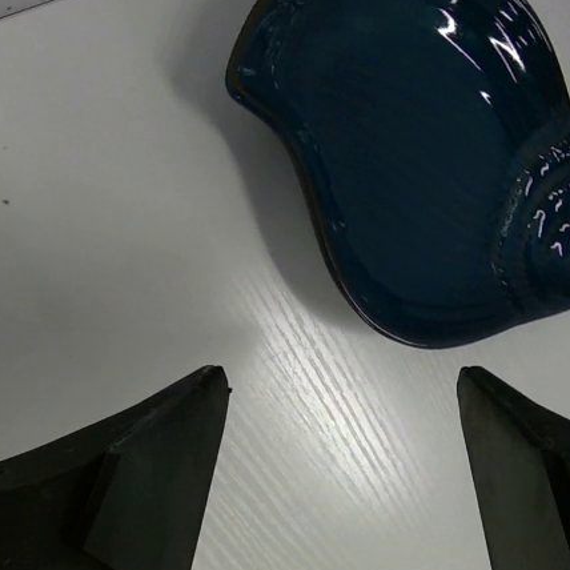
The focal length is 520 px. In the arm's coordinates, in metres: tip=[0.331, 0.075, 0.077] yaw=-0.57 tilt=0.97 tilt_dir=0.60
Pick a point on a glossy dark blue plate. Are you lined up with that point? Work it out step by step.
Glossy dark blue plate: at (424, 168)
Going straight down, the gripper lands at: (261, 357)
Gap right in the image ≈ 0.061 m
Gap up in the image ≈ 0.077 m
Image right, in the arm's axes = (cos(yaw), sin(yaw)) = (cos(-0.57), sin(-0.57)) = (0.842, -0.540)
Image up, in the arm's axes = (-sin(yaw), cos(yaw)) = (0.540, 0.842)
Move = gap right × image right + gap up × image up = 0.061 × (0.842, -0.540) + 0.077 × (0.540, 0.842) = (0.093, 0.032) m
Target = tip + move = (0.331, 0.075) + (0.093, 0.032) = (0.424, 0.107) m
Length of the move = √(0.093² + 0.032²) = 0.098 m
Lined up (within 0.02 m)? 0.098 ≥ 0.02, so no
